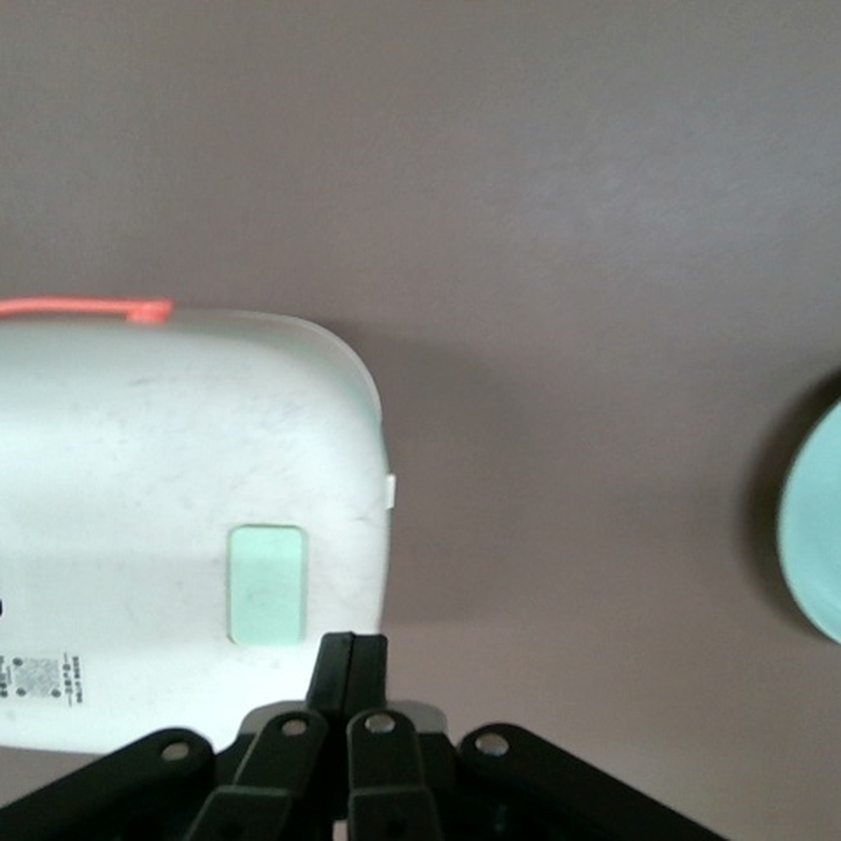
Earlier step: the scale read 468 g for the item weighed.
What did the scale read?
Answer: The scale read 468 g.
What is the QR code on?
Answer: On the white rounded case
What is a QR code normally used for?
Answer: It is scanned with a device to open a link or get information.
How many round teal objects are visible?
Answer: One
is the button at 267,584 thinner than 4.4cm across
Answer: yep
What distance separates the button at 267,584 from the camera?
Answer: Approximately 21.7cm.
